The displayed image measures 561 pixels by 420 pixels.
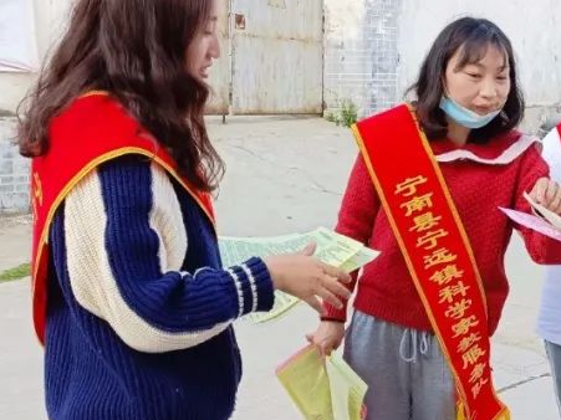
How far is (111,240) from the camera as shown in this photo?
4.49 feet

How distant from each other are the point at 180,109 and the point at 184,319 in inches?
13.0

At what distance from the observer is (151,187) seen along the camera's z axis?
1.40m

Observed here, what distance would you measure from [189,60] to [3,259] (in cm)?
492

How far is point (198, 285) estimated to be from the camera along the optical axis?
4.62ft

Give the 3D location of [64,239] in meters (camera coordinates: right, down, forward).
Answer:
(-0.31, 0.04, 1.43)

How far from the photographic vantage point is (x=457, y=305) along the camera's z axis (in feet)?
6.62

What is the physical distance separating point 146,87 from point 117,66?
0.05m

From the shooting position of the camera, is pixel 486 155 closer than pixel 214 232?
No

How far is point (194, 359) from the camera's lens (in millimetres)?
1520

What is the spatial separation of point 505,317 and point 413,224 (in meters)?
3.15

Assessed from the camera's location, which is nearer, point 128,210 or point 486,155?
point 128,210

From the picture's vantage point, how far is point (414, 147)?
6.65 ft

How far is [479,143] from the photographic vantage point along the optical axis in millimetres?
2086

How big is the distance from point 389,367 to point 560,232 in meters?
0.67

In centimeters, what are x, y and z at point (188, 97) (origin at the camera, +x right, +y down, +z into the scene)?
(-14, -17, 150)

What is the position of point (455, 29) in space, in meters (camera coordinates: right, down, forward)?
(0.38, -0.40, 2.03)

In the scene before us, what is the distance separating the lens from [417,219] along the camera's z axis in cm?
201

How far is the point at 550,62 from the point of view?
12.7m

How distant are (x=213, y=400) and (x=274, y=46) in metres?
8.37
